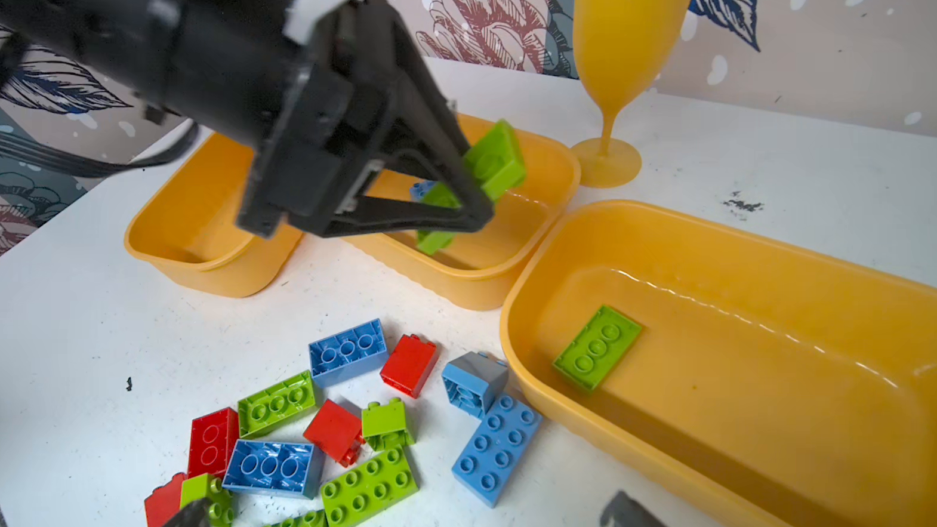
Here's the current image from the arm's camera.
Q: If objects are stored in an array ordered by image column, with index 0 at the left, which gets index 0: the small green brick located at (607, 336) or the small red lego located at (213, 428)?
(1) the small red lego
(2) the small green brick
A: (1)
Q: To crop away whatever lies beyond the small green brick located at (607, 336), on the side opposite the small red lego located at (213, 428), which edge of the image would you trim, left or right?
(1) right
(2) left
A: (1)
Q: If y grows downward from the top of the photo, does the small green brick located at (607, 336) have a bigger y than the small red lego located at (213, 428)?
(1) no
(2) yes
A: (1)
